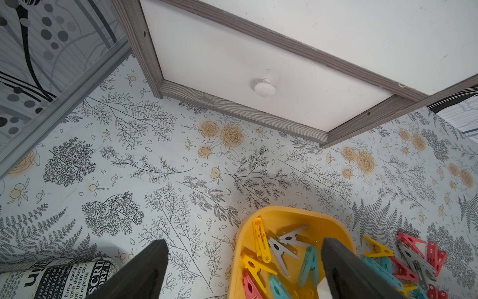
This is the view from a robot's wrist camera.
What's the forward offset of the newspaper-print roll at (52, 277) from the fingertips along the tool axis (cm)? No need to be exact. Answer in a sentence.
Along the gripper's pointing direction, the newspaper-print roll at (52, 277) lies ahead of the fingertips by 4 centimeters.
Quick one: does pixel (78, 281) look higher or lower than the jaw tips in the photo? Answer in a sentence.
In the photo, pixel (78, 281) appears lower than the jaw tips.
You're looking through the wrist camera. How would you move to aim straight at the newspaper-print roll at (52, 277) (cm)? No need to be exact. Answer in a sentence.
The gripper is lined up with the newspaper-print roll at (52, 277) once it moves 20 centimeters left and 10 centimeters down.
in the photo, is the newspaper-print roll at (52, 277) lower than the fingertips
Yes.
